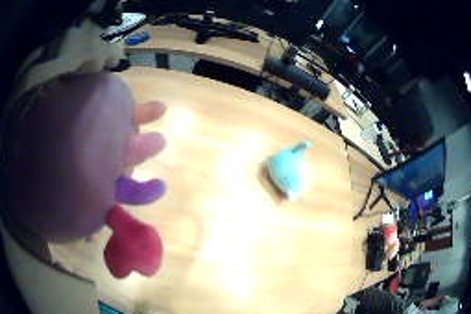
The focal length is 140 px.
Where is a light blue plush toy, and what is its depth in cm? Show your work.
Pixel: (285, 165)
Endpoints: (267, 165), (304, 170)
Size in pixels = √((304 - 267)² + (170 - 165)²) = 37 px
Actual size ≈ 8.8 cm
Depth = focal length · actual size / size in pixels = 140 · 8.8 / 37 = 33.3 cm
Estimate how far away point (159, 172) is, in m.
0.300
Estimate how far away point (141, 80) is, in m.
0.364
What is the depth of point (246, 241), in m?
0.310
